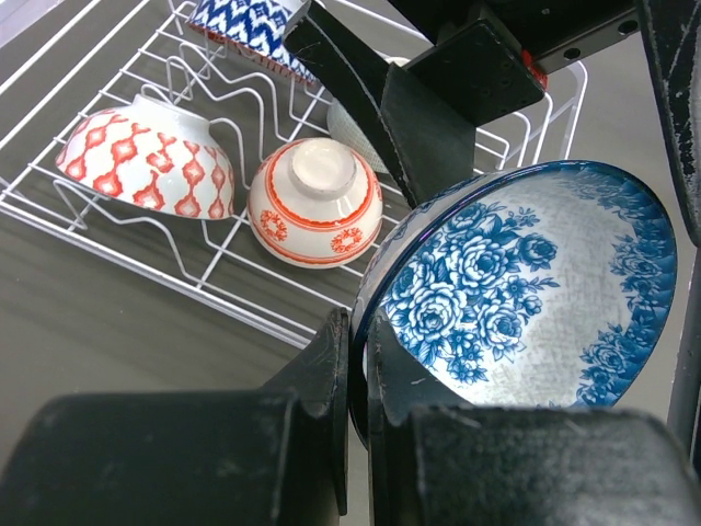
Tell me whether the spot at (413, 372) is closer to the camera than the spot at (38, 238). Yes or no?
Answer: yes
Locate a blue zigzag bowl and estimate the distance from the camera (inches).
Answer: (246, 27), 12.3 inches
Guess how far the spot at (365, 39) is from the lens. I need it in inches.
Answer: 18.8
